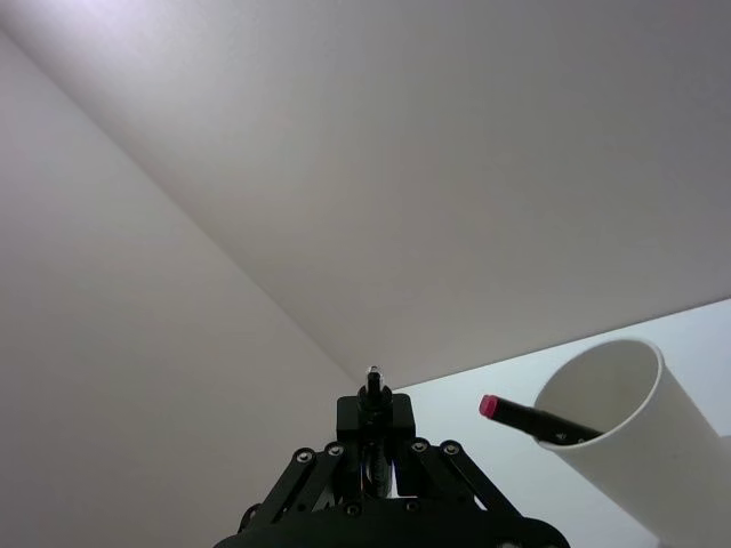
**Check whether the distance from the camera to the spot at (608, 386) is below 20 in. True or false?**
True.

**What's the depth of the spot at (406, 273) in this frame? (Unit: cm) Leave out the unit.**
65.6

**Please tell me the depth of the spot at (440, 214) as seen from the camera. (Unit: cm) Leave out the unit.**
54.6

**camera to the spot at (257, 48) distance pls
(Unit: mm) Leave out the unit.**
528

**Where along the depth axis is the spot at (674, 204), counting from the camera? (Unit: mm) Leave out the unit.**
383

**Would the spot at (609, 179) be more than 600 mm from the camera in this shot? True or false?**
False.

